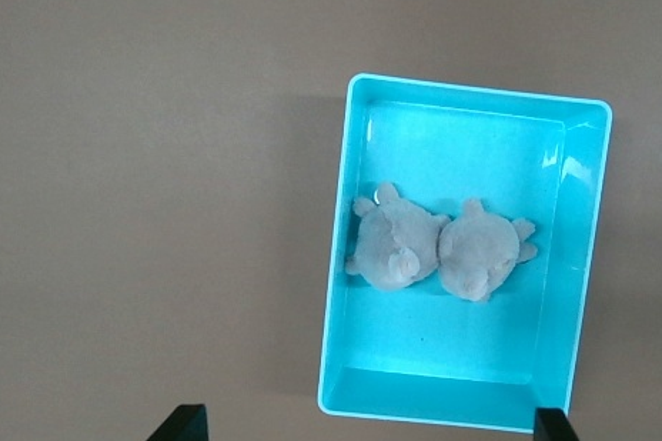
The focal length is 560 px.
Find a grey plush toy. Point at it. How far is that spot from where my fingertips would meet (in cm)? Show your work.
Where the fingertips would meet: at (370, 439), depth ≈ 16.4 cm
Grey plush toy: at (481, 246), depth ≈ 54.3 cm
Forward = object depth - fingertip depth = 54.3 - 16.4 = 37.9 cm
Right of the fingertips ≈ 8.5 cm
Down from the fingertips ≈ -4.7 cm
Straight-line distance = sqrt(forward^2 + right^2 + down^2) = sqrt(37.9^2 + 8.5^2 + (-4.7)^2) = 39.1 cm
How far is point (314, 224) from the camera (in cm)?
60.7
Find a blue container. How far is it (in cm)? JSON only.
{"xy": [415, 353], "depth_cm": 62.8}
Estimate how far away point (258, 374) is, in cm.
62.5
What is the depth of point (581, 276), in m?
0.529
